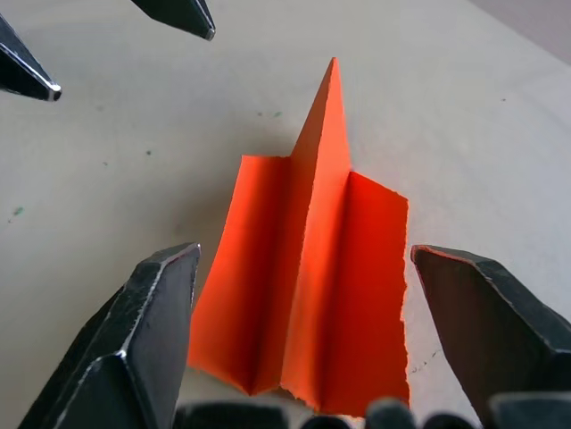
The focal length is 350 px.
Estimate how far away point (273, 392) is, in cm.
11.6
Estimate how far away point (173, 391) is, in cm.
7.6
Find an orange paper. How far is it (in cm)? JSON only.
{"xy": [296, 315], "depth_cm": 10.3}
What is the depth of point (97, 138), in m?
0.182
